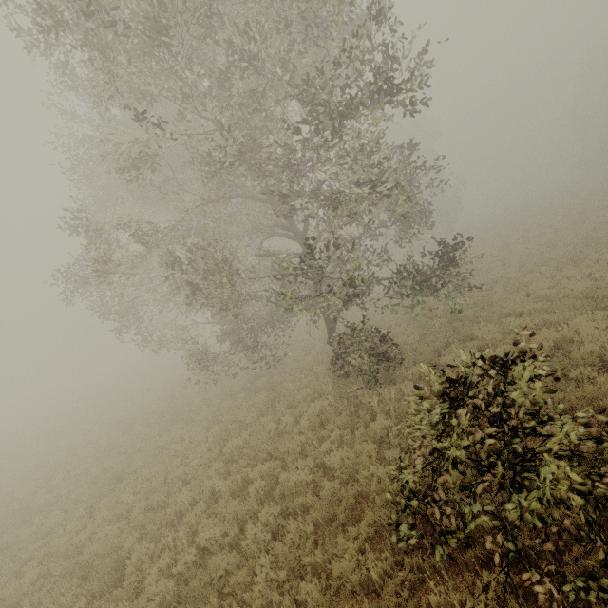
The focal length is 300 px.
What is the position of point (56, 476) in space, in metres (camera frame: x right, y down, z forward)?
(-11.97, 8.34, 14.70)

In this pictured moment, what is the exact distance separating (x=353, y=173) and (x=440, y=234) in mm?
34970

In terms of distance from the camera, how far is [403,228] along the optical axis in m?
15.4

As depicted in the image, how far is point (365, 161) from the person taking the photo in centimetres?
779

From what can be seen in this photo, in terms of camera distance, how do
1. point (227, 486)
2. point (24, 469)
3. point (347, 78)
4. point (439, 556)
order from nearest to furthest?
point (439, 556) < point (347, 78) < point (227, 486) < point (24, 469)

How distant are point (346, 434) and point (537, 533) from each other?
4877 millimetres

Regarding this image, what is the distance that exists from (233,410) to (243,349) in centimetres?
307

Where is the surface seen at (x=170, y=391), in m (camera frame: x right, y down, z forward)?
(-9.26, 6.10, 21.09)

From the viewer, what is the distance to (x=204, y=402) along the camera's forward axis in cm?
1608

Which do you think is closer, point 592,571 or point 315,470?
point 592,571

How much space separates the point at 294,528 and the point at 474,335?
901cm

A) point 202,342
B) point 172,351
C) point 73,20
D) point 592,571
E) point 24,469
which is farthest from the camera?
point 172,351

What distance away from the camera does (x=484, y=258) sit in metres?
21.2

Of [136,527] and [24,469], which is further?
[24,469]

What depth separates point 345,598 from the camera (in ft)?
16.1

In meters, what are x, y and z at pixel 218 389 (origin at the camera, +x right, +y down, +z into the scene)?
(-4.90, 4.90, 17.52)

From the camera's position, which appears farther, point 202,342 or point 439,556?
point 202,342

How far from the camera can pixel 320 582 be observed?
5.25 metres
